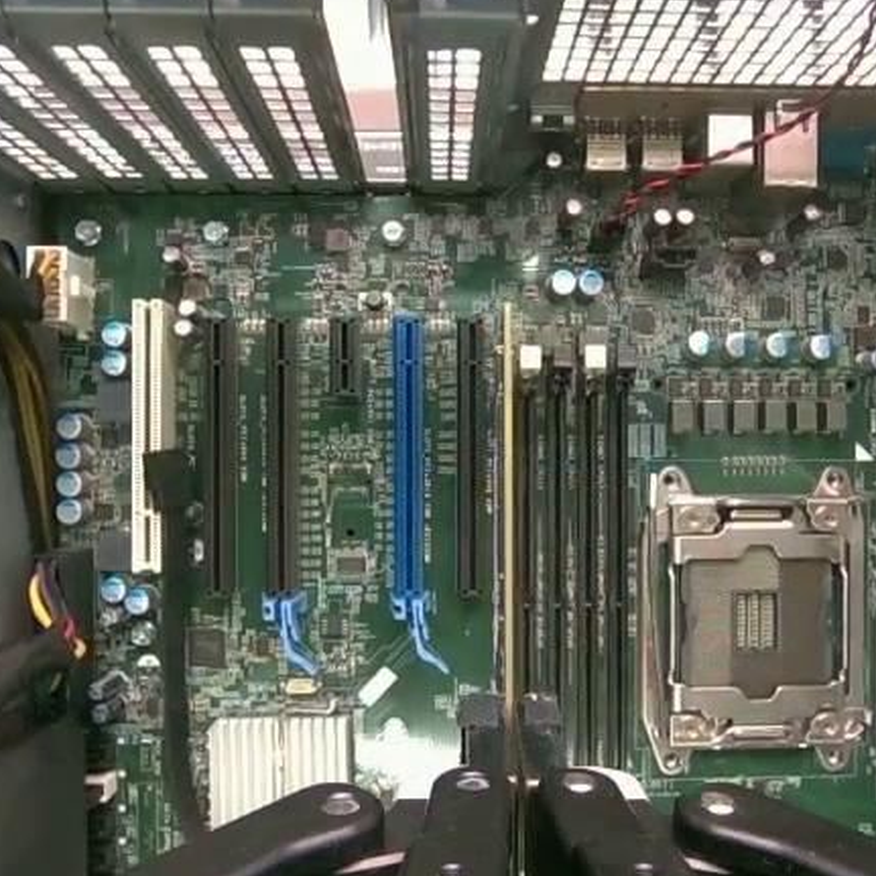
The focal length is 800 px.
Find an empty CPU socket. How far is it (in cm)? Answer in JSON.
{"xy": [755, 612], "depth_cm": 26.7}
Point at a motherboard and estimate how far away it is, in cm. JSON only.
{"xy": [352, 523], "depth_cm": 26.5}
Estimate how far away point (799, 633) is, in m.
0.268
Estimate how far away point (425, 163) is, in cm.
24.1
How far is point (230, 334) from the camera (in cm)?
25.9
